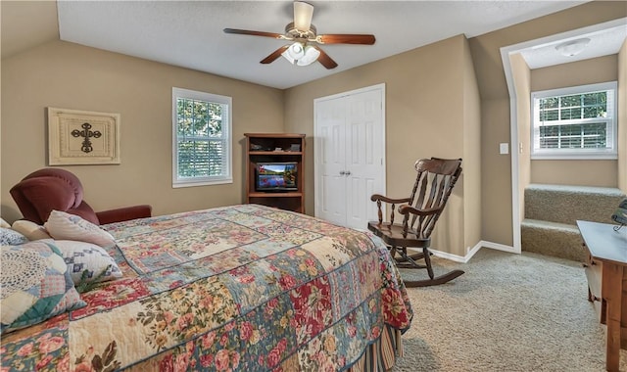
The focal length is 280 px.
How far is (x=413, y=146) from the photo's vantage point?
337 centimetres

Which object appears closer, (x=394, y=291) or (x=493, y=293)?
(x=394, y=291)

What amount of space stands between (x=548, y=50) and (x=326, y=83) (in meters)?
2.86

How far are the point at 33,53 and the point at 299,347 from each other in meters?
3.75

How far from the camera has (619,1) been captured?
89.5 inches

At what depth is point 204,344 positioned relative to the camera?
83cm

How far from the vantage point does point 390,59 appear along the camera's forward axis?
353 centimetres

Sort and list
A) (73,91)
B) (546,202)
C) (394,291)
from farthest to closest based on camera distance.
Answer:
(546,202)
(73,91)
(394,291)

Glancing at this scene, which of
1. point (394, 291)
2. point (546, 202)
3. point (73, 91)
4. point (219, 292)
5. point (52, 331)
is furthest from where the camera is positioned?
point (546, 202)

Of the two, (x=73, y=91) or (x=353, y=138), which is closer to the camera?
(x=73, y=91)

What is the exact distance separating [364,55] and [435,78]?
35.9 inches

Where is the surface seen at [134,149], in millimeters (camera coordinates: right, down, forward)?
(-2212, -455, 3441)

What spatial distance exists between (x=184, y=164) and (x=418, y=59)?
3358mm

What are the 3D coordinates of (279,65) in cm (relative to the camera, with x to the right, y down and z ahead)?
(-46, -166, 381)

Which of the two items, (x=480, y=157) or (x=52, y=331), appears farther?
(x=480, y=157)

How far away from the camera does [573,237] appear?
121 inches

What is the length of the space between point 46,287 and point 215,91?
12.7 ft

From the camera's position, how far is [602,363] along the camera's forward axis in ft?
5.02

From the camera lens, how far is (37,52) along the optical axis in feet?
9.12

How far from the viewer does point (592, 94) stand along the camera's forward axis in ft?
12.6

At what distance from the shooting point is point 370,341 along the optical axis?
1.35 m

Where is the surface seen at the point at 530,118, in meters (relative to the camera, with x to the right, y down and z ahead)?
(3.25, -1.01, 4.17)

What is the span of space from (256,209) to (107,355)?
1609 millimetres
